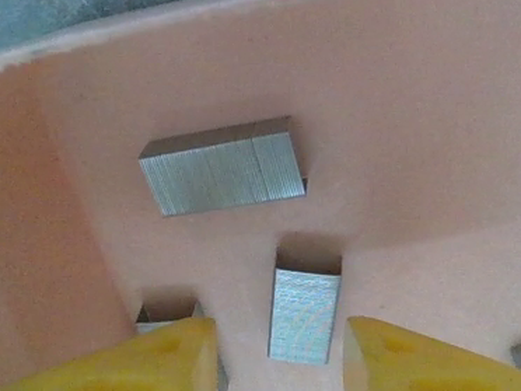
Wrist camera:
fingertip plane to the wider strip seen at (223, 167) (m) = 0.012
